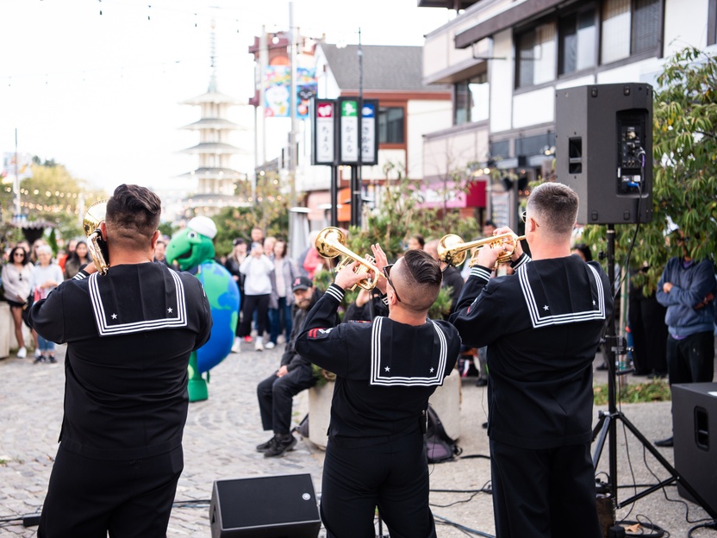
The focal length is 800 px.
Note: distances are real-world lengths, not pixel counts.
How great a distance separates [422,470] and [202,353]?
590 cm

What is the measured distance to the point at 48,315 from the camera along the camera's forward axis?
3209 millimetres

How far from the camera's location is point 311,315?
12.4 feet

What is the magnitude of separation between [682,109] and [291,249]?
24363 mm

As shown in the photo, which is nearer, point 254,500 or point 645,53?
point 254,500

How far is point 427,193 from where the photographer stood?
83.1ft

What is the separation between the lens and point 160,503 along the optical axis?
10.8ft

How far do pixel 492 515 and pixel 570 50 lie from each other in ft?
45.0

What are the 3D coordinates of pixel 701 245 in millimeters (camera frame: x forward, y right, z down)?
(6567, 2800, -193)

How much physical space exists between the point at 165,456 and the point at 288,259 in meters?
10.9

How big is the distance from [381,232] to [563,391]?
6.32m

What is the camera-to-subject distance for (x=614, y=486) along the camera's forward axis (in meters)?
5.05

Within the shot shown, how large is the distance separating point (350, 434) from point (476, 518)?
2.30 m

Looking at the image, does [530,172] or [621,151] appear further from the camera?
[530,172]

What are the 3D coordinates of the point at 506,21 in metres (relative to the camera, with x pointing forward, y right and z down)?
(18.40, 3.39, -5.67)

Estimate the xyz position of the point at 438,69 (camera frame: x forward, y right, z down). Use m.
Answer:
(23.84, 2.37, -5.95)

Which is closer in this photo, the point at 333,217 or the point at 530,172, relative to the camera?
the point at 333,217

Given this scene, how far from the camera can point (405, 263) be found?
363 cm

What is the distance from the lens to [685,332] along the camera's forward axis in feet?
23.7

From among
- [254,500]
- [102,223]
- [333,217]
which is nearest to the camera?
[102,223]

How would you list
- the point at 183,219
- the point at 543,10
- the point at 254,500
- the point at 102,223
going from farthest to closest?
the point at 183,219 > the point at 543,10 > the point at 254,500 > the point at 102,223

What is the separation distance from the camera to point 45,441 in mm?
7681

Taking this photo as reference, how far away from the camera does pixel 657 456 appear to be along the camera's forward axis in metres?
5.07
